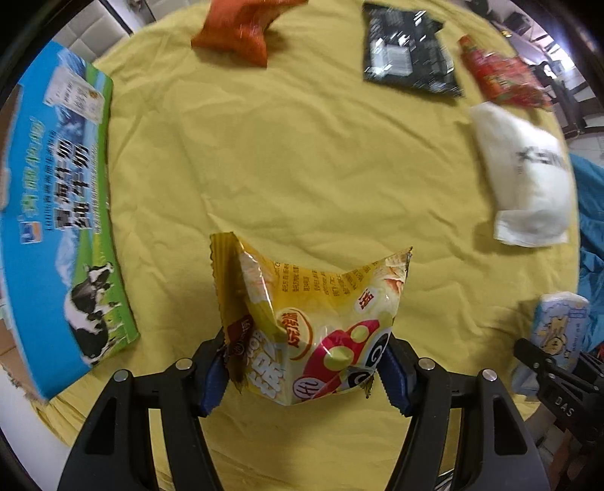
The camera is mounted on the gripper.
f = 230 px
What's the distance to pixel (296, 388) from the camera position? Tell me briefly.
Looks like 81 millimeters.

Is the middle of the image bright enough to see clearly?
Yes, it's well lit

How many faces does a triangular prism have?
Five faces

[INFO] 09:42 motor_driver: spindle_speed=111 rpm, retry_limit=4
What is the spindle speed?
The spindle speed is 111 rpm.

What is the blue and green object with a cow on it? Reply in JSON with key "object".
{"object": "carton"}

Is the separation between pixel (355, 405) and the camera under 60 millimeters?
No

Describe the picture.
Two black gripper fingers are around a shiny yellow snack packet above a wrinkled yellow cloth, with several other packets and a blue carton around it.

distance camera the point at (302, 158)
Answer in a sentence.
That's 121 millimeters.

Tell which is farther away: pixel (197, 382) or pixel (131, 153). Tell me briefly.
Pixel (131, 153).

